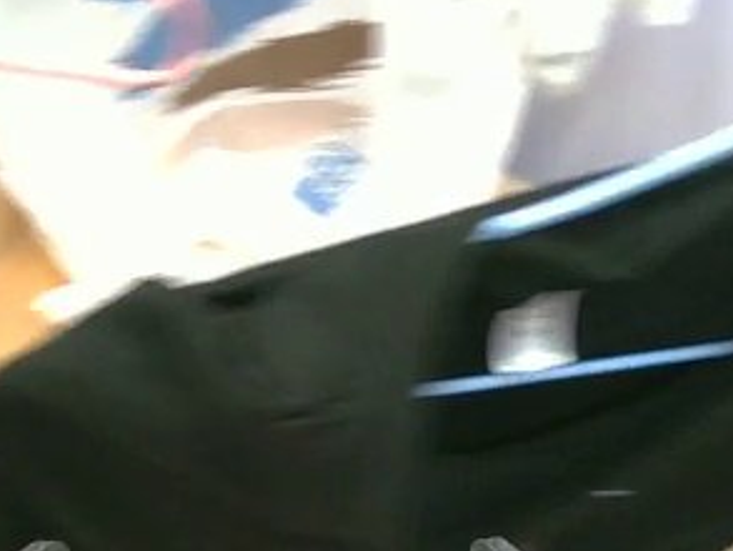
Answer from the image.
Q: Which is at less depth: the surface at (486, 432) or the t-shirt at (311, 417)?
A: t-shirt at (311, 417)
